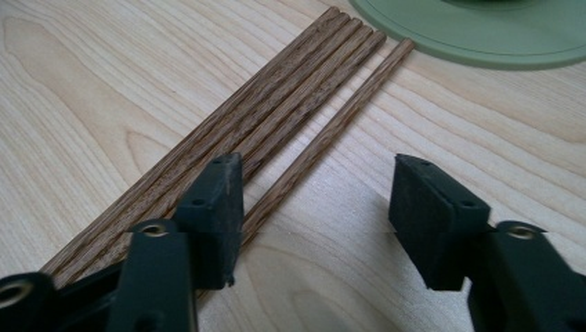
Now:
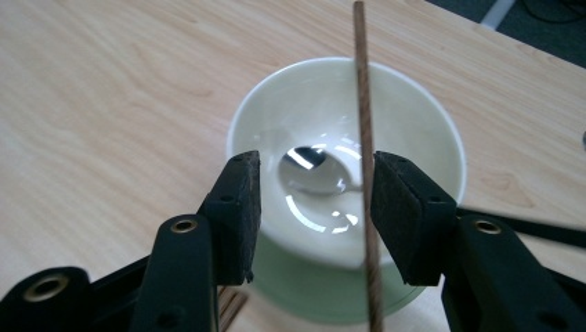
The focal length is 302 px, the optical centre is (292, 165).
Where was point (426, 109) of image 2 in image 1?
out of view
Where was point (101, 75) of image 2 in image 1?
out of view
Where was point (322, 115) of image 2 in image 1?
out of view
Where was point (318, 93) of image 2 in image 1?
out of view
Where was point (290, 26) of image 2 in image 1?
out of view
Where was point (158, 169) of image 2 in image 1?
out of view
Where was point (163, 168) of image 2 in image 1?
out of view
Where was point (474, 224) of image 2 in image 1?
on the gripper
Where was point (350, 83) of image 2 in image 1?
out of view
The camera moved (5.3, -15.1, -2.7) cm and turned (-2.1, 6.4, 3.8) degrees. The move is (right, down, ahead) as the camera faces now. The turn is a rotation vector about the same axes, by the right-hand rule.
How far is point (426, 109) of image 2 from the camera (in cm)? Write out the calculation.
Match in image 1: out of view, so can't triangulate
Depth by eye ≈ 17.3 cm
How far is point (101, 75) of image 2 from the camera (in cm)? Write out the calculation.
Match in image 1: out of view, so can't triangulate
Depth by eye ≈ 26.0 cm
